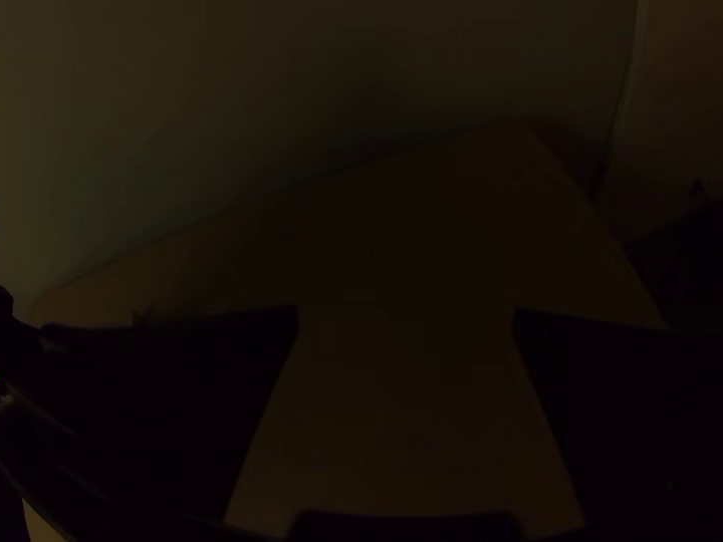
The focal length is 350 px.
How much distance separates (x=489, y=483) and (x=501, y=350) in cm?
12.5

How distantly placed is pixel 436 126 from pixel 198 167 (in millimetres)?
362

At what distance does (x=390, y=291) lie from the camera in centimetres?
35.9

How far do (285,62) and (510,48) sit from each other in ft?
1.005

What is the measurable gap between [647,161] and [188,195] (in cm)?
98.7

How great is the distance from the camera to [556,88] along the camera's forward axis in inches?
17.02

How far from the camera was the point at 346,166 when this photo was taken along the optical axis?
1.653 feet

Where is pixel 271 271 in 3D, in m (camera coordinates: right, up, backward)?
(-0.111, -0.002, -0.417)

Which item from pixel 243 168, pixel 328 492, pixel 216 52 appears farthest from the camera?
pixel 243 168

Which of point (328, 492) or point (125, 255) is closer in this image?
point (328, 492)

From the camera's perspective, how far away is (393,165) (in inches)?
17.86

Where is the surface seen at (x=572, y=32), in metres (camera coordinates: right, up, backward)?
(0.305, 0.349, -0.346)

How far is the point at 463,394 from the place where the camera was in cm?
28.5

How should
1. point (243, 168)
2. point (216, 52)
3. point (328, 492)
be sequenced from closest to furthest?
point (328, 492)
point (216, 52)
point (243, 168)

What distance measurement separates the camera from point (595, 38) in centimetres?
35.2

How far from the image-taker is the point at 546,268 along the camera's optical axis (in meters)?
0.318

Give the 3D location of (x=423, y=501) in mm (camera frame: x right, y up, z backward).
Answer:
(45, -201, -246)

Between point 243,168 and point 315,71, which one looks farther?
point 243,168

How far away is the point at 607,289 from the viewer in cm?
28.4

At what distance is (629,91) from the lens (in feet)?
1.413

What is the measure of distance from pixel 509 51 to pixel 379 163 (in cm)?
25.0

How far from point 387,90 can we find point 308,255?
239 mm

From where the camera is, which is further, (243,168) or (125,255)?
(125,255)
